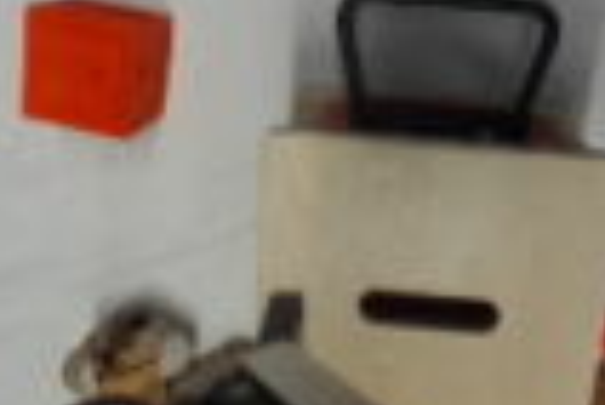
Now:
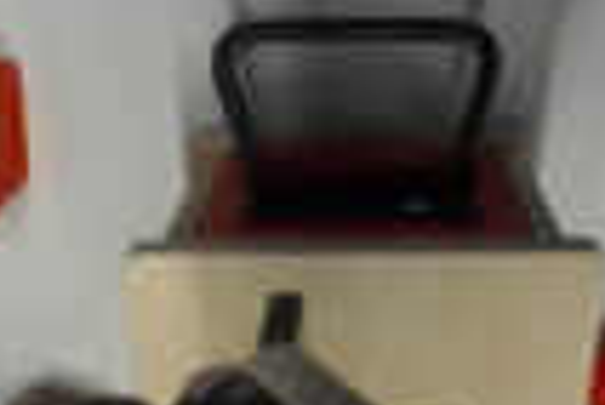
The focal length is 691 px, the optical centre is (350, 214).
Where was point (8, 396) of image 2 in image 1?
[109, 307]
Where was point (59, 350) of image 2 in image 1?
[158, 270]
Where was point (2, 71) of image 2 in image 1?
[161, 22]
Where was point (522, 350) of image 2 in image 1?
[563, 244]
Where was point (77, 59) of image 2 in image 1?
[220, 18]
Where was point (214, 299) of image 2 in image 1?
[329, 176]
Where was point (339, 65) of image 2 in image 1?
[426, 41]
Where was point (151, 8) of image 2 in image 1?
out of view
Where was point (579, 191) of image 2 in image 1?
out of view
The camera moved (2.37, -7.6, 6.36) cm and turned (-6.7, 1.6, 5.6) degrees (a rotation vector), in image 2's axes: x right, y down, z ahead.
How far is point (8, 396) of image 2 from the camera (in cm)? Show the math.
Same point in image 1: (109, 307)
Lens distortion: small
Corrected for the turn = (109, 307) rotated by (6.7, -1.6, -5.6) degrees = (96, 250)
Disparity in y = 250 − 396 = -146 px
Pixels from centre = 250 − 214 = 36 px
Depth = (focal length × move down − pixels from centre × move ahead) ÷ disparity = (691 × (-7.6) − 36 × 6.36) ÷ (-146) = (-5251.6 − 228.96) ÷ (-146) = -5480.56 ÷ (-146) = 37.5 cm
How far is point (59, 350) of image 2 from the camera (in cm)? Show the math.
Same point in image 1: (158, 270)
Lens distortion: small
Corrected for the turn = (158, 270) rotated by (6.7, -1.6, -5.6) degrees = (140, 209)
Disparity in y = 209 − 350 = -141 px
Pixels from centre = 209 − 214 = -5 px
Depth = (focal length × move down − pixels from centre × move ahead) ÷ disparity = (691 × (-7.6) − (-5) × 6.36) ÷ (-141) = (-5251.6 − (-31.8)) ÷ (-141) = -5219.8 ÷ (-141) = 37.0 cm
